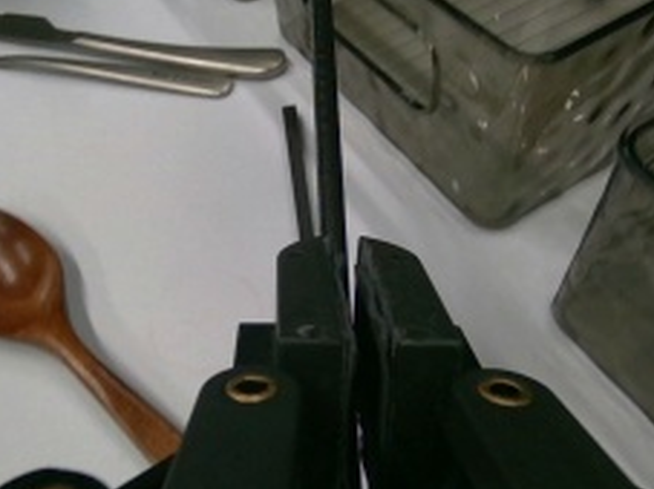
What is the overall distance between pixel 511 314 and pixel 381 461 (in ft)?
0.46

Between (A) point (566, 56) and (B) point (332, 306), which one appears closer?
(B) point (332, 306)

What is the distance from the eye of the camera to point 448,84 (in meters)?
0.20

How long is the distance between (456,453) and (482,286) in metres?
0.15

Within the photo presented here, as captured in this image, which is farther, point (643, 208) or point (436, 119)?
point (436, 119)

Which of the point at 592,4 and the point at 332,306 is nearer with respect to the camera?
the point at 332,306

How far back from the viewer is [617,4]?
0.29 metres

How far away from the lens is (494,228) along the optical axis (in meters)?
0.23

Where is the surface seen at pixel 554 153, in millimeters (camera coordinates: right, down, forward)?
(72, -29, 205)

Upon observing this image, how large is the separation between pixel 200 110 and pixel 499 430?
0.763 ft

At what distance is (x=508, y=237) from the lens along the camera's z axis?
224mm

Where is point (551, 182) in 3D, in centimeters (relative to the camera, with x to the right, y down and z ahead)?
(7.6, -2.1, 21.9)

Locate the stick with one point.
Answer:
(324, 70)

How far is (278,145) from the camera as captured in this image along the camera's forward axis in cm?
25.6

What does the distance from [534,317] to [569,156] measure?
0.06 meters

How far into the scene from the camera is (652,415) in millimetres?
183

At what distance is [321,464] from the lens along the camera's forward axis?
76 millimetres

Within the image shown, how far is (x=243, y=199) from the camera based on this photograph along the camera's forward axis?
24.1cm
